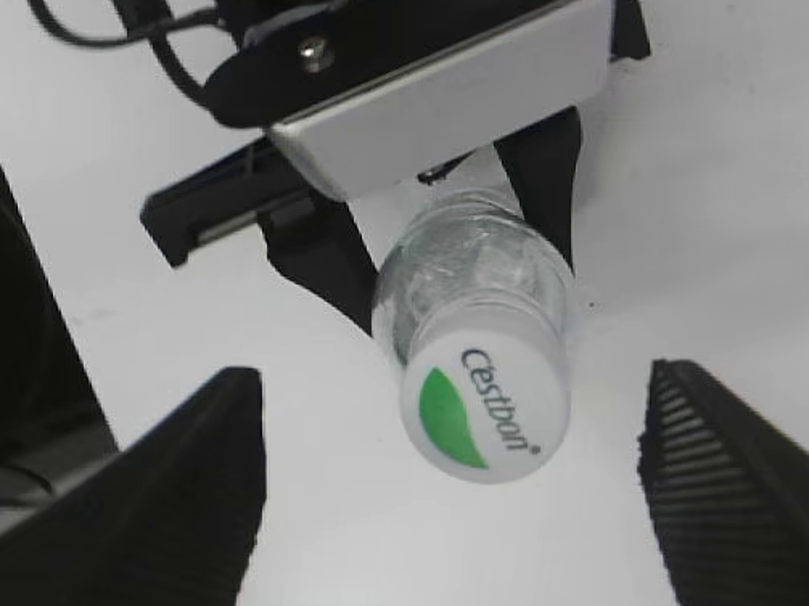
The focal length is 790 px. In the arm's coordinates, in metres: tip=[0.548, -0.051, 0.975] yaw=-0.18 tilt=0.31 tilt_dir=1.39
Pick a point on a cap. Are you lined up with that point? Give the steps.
Cap: pixel (488, 410)
Spot straight below the gripper: (457, 391)
Offset right in the image ≈ 0.006 m
Offset up in the image ≈ -0.003 m
Image right, in the arm's axes = (cos(yaw), sin(yaw)) = (cos(-0.18), sin(-0.18)) = (0.984, -0.179)
Image up, in the arm's axes = (-sin(yaw), cos(yaw)) = (0.179, 0.984)
Move = offset right × image right + offset up × image up = 0.006 × (0.984, -0.179) + (-0.003) × (0.179, 0.984) = (0.005, -0.004) m
Goal = tip + move = (0.548, -0.051) + (0.005, -0.004) = (0.553, -0.055) m
Distance to move = √(0.005² + (-0.004)²) = 0.006 m
Lined up (within 0.02 m)? 0.006 < 0.02, so yes
